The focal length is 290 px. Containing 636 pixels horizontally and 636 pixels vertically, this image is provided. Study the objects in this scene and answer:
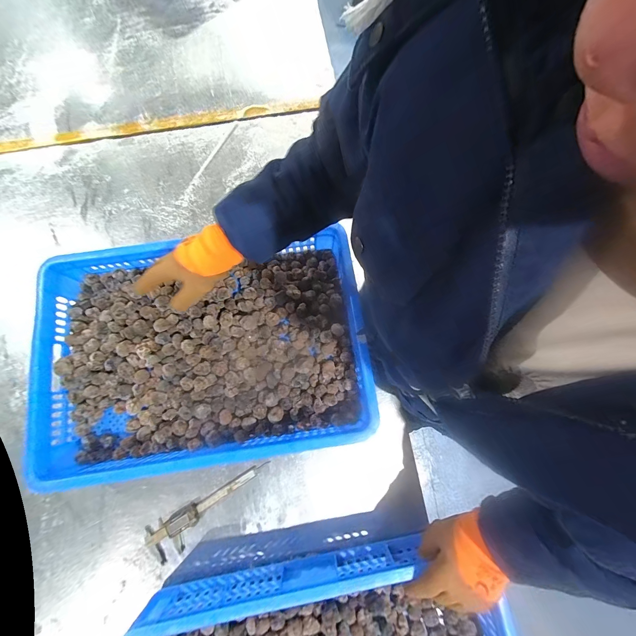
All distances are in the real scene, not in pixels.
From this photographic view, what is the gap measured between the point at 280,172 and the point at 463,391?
0.346 m

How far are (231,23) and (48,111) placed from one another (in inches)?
21.28

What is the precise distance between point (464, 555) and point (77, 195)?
104.9 centimetres

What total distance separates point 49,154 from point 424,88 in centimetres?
94.1

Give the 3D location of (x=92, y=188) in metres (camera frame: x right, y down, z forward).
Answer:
(-0.538, -0.308, 0.692)

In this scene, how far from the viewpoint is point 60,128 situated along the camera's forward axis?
28.65 inches

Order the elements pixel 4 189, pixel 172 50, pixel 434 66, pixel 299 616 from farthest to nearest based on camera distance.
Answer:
pixel 172 50
pixel 4 189
pixel 299 616
pixel 434 66

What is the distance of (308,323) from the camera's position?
59.2cm

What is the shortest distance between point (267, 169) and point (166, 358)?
1.355 feet

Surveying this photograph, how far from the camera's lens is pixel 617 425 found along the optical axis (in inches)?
4.87

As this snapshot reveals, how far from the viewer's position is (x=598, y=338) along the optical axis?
0.148 m

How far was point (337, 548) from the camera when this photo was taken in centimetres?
52.8

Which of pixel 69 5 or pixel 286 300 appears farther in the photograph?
pixel 69 5

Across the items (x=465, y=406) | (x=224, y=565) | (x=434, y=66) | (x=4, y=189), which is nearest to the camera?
(x=434, y=66)

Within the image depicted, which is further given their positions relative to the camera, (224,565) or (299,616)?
(224,565)

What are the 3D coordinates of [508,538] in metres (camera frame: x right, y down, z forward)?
(0.248, 0.287, 0.379)

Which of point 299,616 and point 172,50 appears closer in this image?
point 299,616

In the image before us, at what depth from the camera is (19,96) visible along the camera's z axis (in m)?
0.748

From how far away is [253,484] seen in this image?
55.8cm

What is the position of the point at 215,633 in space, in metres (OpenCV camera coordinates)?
(-0.165, 0.510, 0.469)

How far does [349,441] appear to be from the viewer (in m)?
0.480

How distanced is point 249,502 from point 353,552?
0.209 metres

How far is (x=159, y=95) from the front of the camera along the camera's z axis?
0.749 metres
